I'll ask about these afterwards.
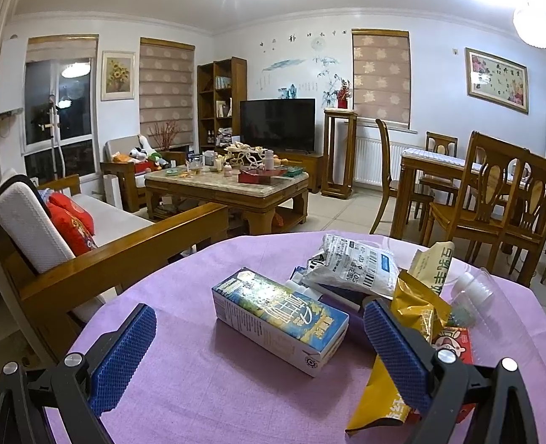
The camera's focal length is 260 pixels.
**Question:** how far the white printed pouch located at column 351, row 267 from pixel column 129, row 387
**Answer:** Around 0.8 ft

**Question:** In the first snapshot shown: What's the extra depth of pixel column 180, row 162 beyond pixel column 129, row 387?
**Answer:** Around 9.9 ft

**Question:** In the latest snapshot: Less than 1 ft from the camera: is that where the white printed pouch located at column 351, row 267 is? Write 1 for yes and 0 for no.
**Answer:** 1

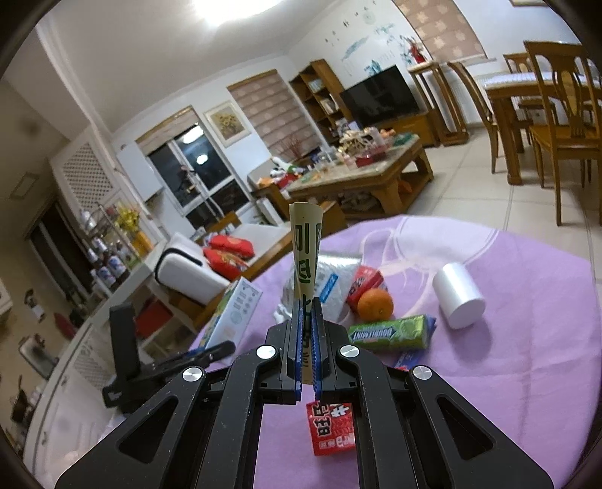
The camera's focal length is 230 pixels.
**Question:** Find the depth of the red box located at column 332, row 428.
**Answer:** Around 0.5 ft

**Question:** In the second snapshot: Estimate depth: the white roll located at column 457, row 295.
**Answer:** Around 0.6 ft

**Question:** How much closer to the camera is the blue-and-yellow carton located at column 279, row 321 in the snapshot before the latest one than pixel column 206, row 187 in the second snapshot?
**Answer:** 10.4 ft

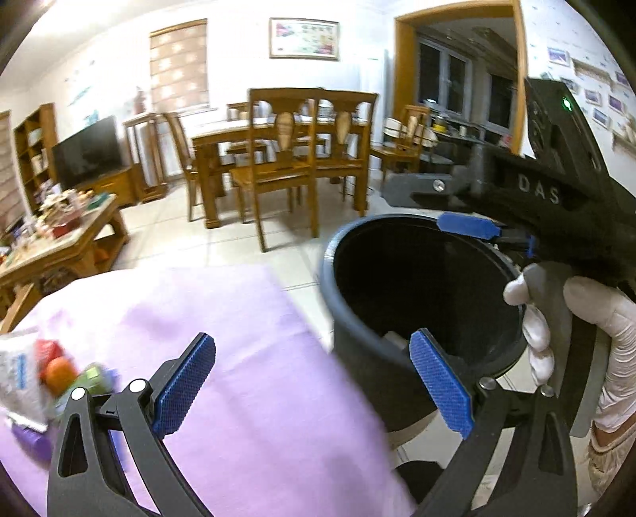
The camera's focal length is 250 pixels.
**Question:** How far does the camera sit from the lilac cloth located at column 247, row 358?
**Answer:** Around 0.6 ft

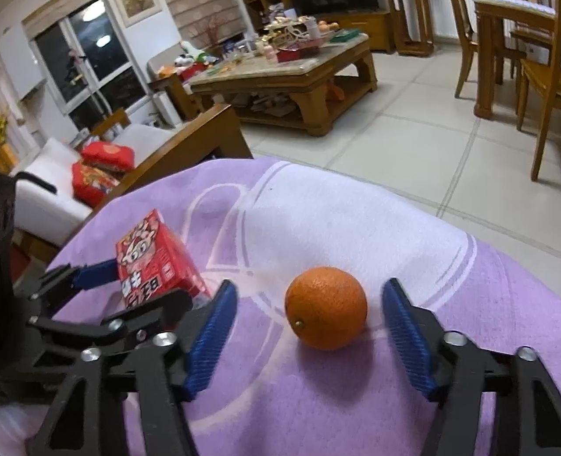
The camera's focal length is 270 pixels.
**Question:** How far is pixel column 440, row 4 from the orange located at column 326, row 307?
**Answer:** Around 10.9 ft

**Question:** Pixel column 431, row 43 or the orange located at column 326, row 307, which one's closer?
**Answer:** The orange located at column 326, row 307

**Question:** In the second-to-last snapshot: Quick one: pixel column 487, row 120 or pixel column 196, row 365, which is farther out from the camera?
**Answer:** Pixel column 487, row 120

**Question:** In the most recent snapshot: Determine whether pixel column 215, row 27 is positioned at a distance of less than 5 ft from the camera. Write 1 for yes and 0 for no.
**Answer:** 0

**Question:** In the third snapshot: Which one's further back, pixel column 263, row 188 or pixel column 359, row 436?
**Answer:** Pixel column 263, row 188

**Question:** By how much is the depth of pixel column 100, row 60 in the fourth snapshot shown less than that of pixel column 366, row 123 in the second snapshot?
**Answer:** 3.1 ft

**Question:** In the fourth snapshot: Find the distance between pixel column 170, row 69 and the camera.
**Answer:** Around 8.4 ft

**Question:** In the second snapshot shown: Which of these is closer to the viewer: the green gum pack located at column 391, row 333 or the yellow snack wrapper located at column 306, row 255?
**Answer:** The yellow snack wrapper

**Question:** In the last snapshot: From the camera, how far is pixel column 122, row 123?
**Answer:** Around 7.5 ft

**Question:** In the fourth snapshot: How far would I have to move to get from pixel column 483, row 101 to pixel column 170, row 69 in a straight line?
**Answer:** Around 10.0 ft

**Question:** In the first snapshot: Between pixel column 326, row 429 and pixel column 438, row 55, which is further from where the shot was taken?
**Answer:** Pixel column 438, row 55

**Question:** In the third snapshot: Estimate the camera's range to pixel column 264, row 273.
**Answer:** Around 0.9 ft

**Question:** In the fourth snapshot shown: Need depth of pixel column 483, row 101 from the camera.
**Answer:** Around 3.8 ft

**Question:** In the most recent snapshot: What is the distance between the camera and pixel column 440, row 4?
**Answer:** Around 5.7 ft

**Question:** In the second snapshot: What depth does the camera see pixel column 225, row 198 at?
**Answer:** Around 11.7 ft

